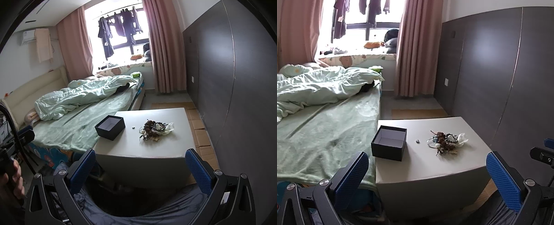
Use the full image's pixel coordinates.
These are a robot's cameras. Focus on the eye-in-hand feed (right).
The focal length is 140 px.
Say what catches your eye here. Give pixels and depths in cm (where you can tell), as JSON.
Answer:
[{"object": "bed", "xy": [311, 132], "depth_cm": 50.1}, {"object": "crumpled mint duvet", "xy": [299, 91]}, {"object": "open black box", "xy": [389, 142]}]

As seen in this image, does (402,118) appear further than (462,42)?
Yes

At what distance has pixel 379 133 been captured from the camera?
0.502 meters

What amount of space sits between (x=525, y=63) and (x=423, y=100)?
1536mm

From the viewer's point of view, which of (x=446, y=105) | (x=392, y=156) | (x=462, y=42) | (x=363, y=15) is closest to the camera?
(x=392, y=156)

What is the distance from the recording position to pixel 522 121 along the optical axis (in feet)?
2.101

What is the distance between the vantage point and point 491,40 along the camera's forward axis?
853mm

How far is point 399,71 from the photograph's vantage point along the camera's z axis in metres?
1.839

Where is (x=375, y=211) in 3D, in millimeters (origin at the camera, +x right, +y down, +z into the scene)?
(-142, 332, 378)

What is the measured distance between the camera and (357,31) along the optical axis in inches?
91.64

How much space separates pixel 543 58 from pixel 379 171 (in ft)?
2.895

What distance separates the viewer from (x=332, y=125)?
574 millimetres

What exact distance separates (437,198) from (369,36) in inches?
113.42

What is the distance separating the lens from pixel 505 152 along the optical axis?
2.544 ft

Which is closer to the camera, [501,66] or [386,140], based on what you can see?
[386,140]

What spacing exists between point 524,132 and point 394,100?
1652 millimetres

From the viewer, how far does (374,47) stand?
7.360 feet

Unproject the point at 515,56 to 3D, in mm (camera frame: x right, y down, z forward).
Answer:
(605, -346, 651)
